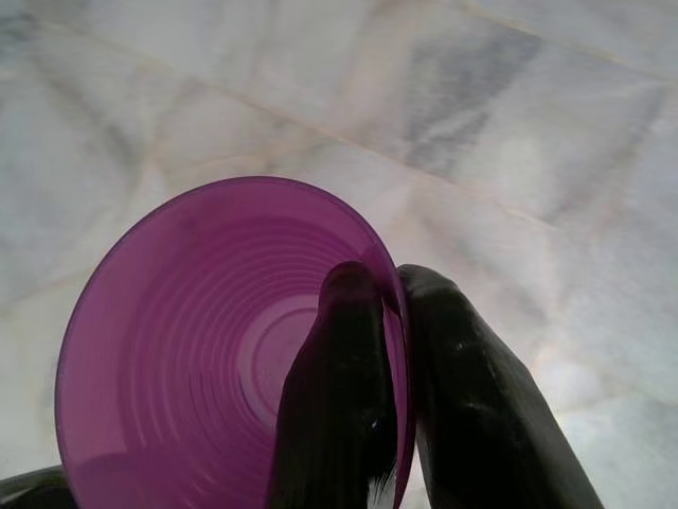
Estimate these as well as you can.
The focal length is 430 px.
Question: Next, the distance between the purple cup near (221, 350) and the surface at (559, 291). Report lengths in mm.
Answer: 577

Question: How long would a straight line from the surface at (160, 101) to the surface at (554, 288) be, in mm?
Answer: 736

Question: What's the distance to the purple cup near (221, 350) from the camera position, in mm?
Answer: 143

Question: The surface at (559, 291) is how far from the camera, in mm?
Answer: 598

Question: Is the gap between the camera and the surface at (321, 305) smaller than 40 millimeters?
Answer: nope

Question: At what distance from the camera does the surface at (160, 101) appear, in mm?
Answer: 782

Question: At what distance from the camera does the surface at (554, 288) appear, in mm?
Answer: 599

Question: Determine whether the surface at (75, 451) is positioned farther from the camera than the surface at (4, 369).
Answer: nope

